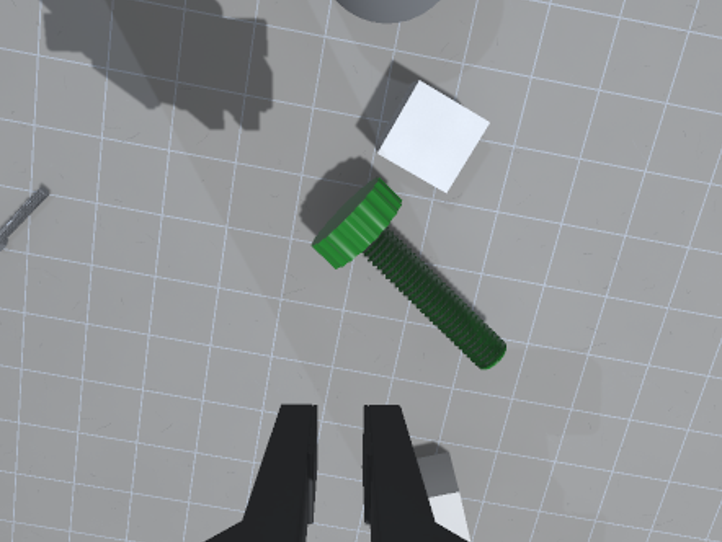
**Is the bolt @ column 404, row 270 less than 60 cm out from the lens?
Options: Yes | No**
Yes

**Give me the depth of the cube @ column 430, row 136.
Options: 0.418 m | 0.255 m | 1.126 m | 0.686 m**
0.255 m

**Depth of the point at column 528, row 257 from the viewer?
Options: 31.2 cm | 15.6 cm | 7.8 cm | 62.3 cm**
31.2 cm

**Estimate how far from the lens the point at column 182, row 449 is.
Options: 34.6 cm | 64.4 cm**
34.6 cm

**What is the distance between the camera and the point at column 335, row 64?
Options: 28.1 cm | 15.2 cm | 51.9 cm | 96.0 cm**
28.1 cm

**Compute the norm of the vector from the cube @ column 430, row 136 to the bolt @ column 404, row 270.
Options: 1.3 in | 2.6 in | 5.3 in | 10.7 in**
2.6 in

